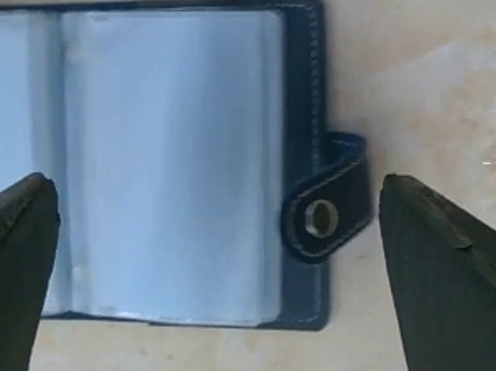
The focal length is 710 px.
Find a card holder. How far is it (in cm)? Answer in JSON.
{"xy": [319, 192], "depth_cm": 19.0}
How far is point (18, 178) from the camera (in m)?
0.222
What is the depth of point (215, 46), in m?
0.211
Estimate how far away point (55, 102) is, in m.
0.218
